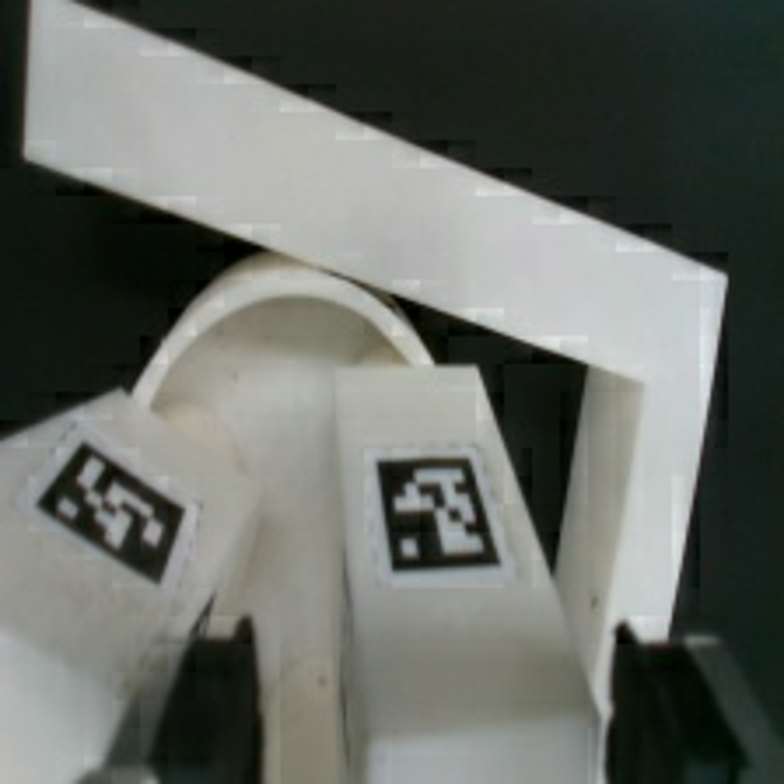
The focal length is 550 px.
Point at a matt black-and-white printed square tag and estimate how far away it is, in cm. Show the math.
Position in the image: (435, 512)
Opposite edges: (376, 520), (491, 509)
Size in pixels = sqrt((491 - 376)**2 + (520 - 509)**2) = 116 px
Actual size ~ 2.3 cm
Depth = focal length * actual size / size in pixels = 550 * 2.3 / 116 = 10.9 cm
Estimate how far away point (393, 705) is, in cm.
7.9
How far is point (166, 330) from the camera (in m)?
0.156
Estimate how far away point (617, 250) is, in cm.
14.6
